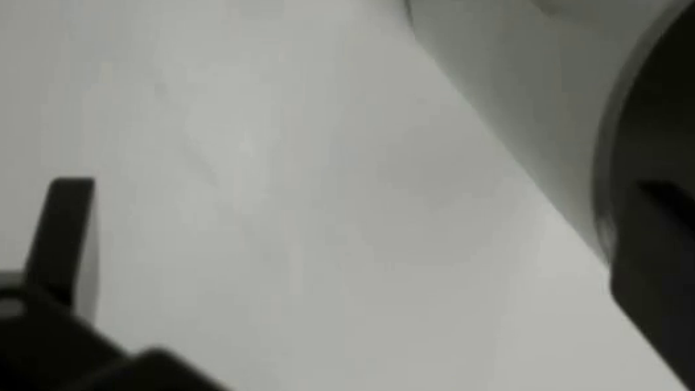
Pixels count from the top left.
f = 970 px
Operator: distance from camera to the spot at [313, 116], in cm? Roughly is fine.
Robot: 29 centimetres
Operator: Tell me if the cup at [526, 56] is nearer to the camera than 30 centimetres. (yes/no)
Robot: Yes
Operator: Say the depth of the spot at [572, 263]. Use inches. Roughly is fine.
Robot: 13 inches
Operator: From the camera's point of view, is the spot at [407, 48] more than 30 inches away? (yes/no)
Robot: No
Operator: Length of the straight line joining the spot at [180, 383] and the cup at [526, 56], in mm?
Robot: 125 millimetres
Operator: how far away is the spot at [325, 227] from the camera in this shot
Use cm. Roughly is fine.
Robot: 31 centimetres
